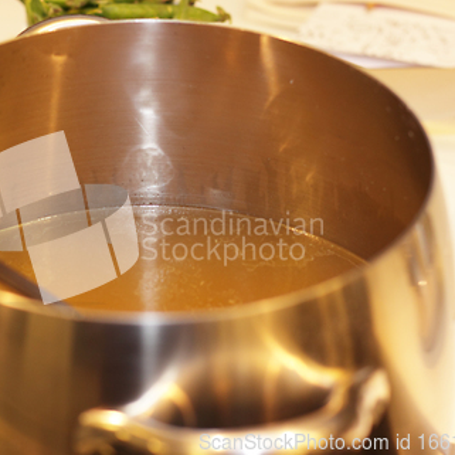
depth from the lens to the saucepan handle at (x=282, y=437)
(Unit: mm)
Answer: Roughly 334 millimeters.
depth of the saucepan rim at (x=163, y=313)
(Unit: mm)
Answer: Roughly 361 millimeters.
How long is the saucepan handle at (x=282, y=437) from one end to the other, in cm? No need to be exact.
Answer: About 10 centimeters, I think.
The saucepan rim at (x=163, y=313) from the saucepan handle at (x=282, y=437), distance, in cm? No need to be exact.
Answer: About 6 centimeters, straight-line.
